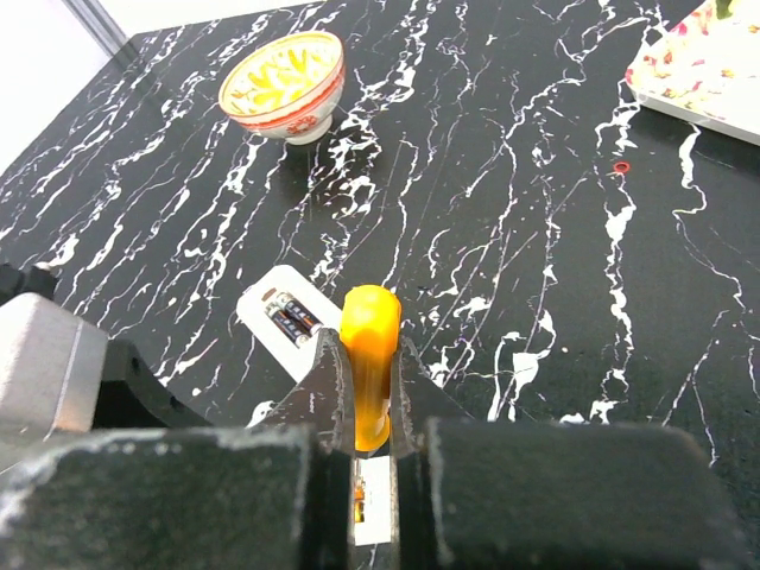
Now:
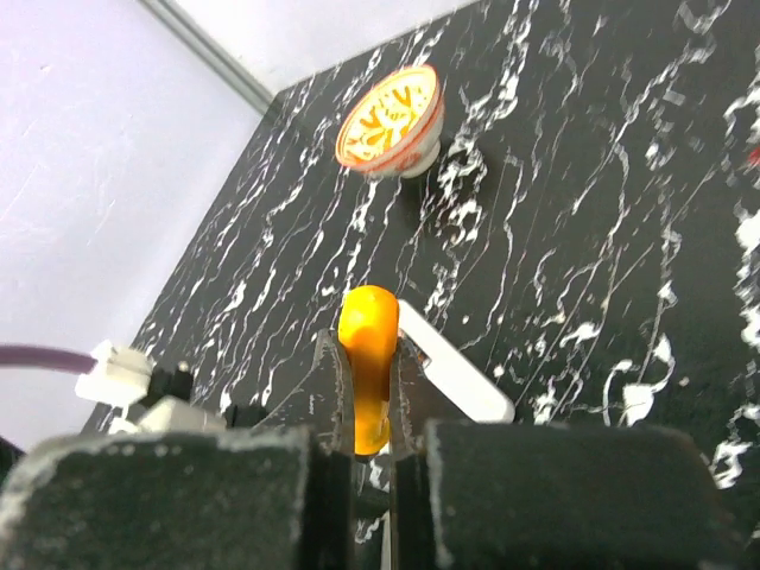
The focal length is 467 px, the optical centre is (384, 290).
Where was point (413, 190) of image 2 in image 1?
[300, 158]
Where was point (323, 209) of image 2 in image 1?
[190, 165]
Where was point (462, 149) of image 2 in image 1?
[356, 124]
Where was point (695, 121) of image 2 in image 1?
[572, 132]
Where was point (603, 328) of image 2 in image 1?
[494, 301]
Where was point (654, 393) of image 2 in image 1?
[539, 360]
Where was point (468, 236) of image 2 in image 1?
[360, 208]
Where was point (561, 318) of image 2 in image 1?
[454, 291]
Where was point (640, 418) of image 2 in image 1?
[528, 382]
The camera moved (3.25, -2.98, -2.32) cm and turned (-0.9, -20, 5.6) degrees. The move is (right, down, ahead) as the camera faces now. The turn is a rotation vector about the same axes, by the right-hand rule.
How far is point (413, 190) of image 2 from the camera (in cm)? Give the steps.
Same point in image 1: (300, 158)
Lens distortion: small
With the camera's turn undone = (300, 158) rotated by (0.9, 20, -5.6) degrees = (451, 152)
Parallax in x = 451 - 413 = 38 px
Pixels from centre = 451 - 384 = 67 px
Depth = (focal length × move right - pixels from centre × move ahead) / parallax = (467 × 3.25 - 67 × (-2.32)) / 38 = (1517.75 - (-155.44)) / 38 = 1673.19 / 38 = 44.0 cm
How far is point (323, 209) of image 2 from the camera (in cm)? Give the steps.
Same point in image 1: (190, 165)
Lens distortion: small
With the camera's turn undone = (190, 165) rotated by (0.9, 20, -5.6) degrees = (352, 178)
Parallax in y = 178 - 209 = -31 px
Pixels from centre = 178 - 290 = -112 px
Depth = (focal length × move down - pixels from centre × move ahead) / parallax = (467 × (-2.98) - (-112) × (-2.32)) / (-31) = (-1391.66 - 259.84) / (-31) = -1651.5 / (-31) = 53.3 cm
